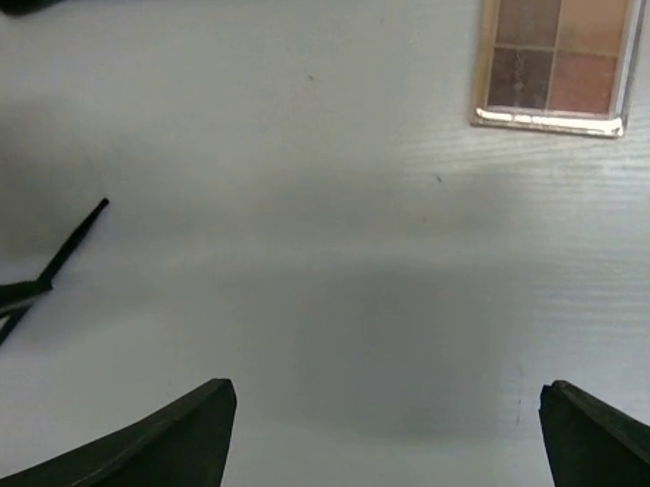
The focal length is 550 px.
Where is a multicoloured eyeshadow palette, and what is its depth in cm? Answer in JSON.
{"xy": [562, 24], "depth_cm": 23.5}
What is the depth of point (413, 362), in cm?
28.4
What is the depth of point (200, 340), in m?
0.300
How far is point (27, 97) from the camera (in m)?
0.285
